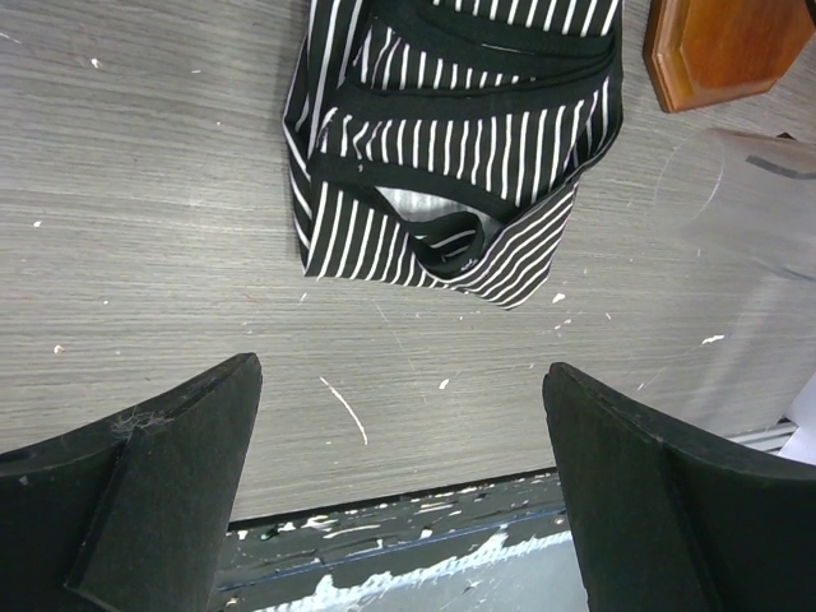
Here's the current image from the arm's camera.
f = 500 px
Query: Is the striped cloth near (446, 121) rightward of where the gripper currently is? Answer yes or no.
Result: yes
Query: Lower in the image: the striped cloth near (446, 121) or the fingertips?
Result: the fingertips
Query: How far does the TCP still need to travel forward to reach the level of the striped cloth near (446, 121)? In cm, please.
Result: 14.6 cm
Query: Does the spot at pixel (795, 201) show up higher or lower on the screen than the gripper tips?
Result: higher
